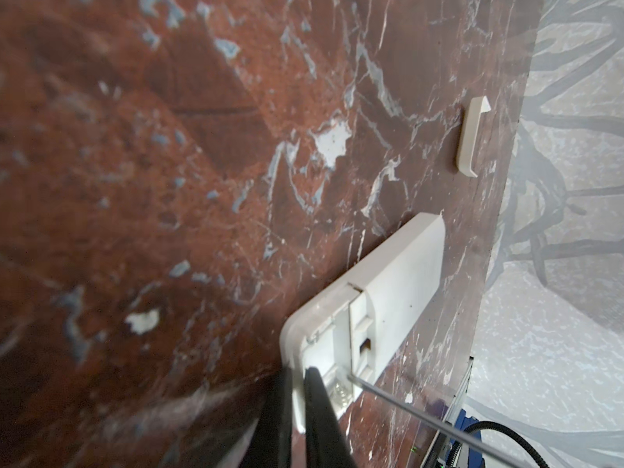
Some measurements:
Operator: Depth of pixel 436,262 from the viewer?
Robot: 0.18 m
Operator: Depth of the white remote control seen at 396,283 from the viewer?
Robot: 0.13 m
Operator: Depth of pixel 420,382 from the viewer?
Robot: 0.27 m
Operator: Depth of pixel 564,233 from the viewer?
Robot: 0.52 m
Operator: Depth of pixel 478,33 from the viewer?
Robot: 0.21 m
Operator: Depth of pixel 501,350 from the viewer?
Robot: 0.59 m
